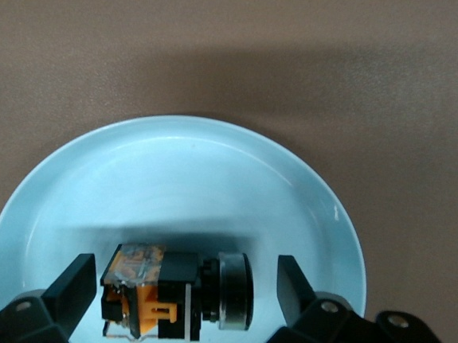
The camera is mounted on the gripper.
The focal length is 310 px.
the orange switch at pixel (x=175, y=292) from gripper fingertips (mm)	32
